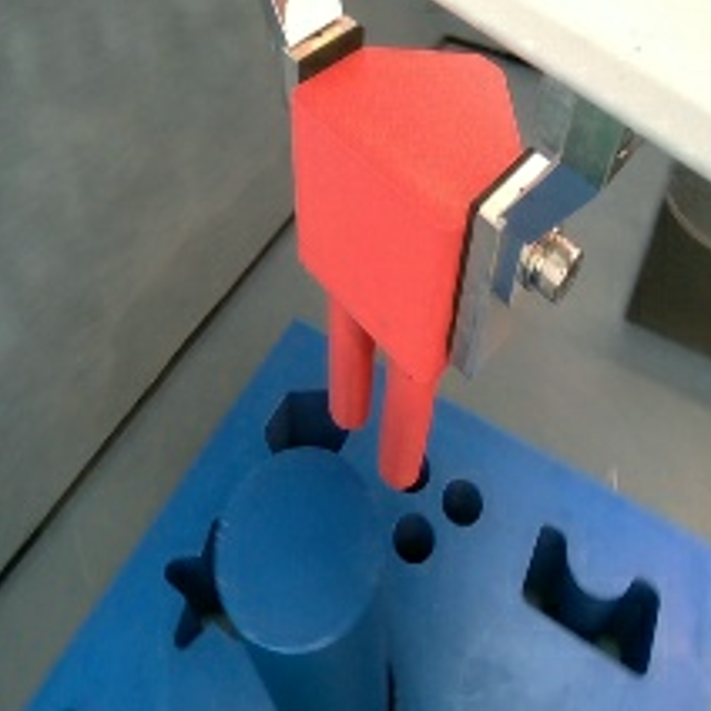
Determine whether the spot at [531, 192] is positioned at a distance of less than 6 inches from the camera.
Options: No | Yes
Answer: Yes
the spot at [702, 293] further than 30 inches from cam
Options: No | Yes
Answer: No
How long would a straight line from the spot at [169, 98] to the spot at [326, 202] be?
Options: 17.5 inches | 11.5 inches
Answer: 11.5 inches
Judge whether the spot at [253, 45] lies more than 9.5 inches away from the camera.
Options: Yes | No
Answer: Yes
distance from camera to the spot at [115, 149]?
Options: 20.6 inches | 13.6 inches | 31.0 inches | 46.8 inches
Answer: 13.6 inches
distance the spot at [115, 149] and the spot at [531, 192]
Options: 12.6 inches | 5.8 inches
Answer: 12.6 inches
